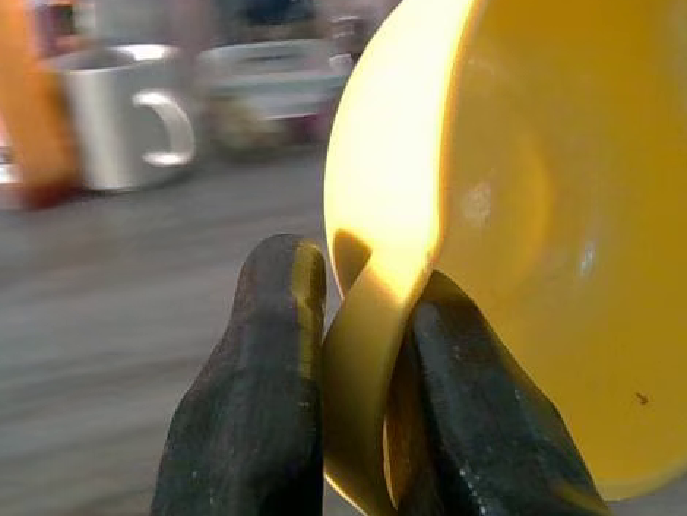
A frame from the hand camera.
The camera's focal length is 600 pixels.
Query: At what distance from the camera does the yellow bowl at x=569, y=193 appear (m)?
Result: 0.168 m
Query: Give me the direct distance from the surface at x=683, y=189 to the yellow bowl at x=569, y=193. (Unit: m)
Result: 0.028 m
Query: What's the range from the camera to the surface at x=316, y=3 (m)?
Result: 0.535 m
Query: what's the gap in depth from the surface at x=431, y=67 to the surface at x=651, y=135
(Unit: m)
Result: 0.085 m
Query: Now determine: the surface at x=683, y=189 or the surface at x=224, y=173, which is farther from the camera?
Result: the surface at x=224, y=173
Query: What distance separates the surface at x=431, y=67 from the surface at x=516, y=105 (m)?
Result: 0.092 m
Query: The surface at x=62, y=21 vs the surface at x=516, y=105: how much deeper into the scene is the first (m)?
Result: 0.311 m
